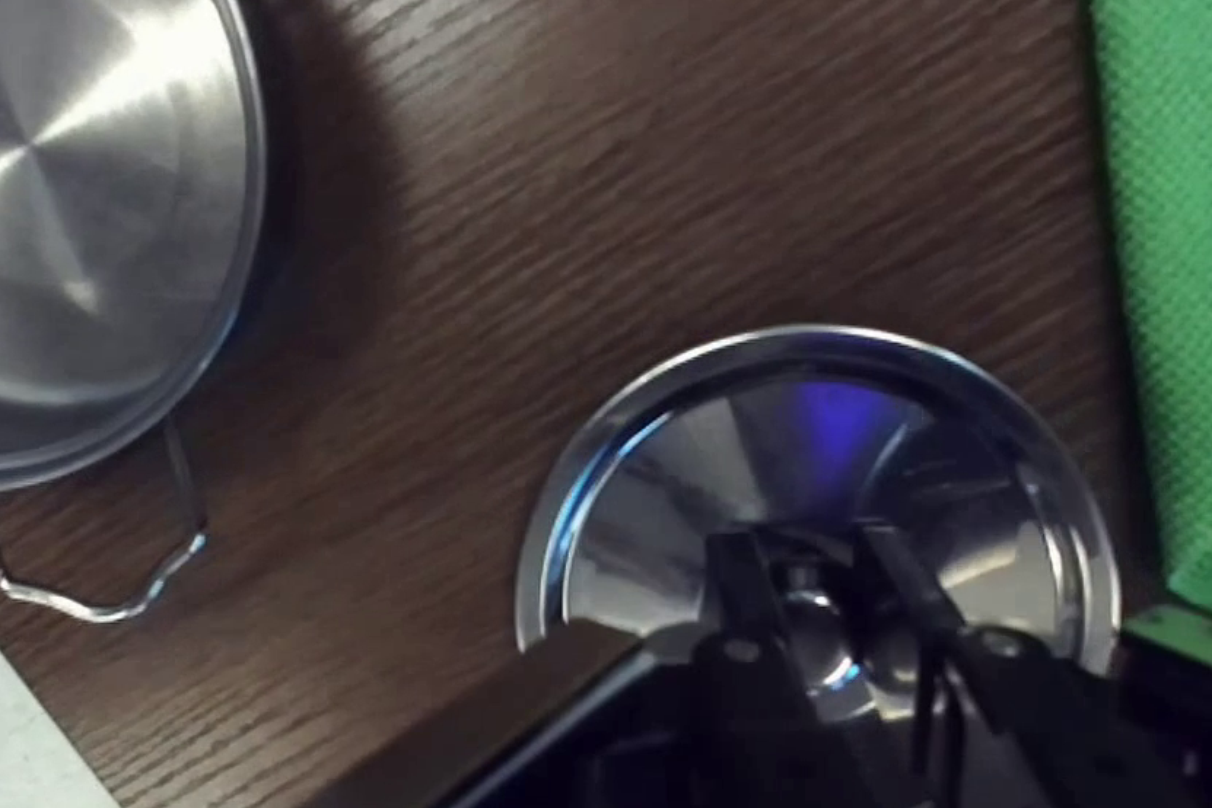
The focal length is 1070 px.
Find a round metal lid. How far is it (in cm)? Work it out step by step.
Pixel: (799, 423)
Edge pixels: (547, 481), (1095, 504)
Size in the image = sqrt((1095 - 547)**2 + (504 - 481)**2) = 548 px
Physical size ~ 8.7 cm
Depth = focal length * physical size / size in the image = 1070 * 8.7 / 548 = 17.0 cm
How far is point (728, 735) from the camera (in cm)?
10.4
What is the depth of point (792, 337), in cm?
16.5
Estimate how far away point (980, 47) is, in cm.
15.8
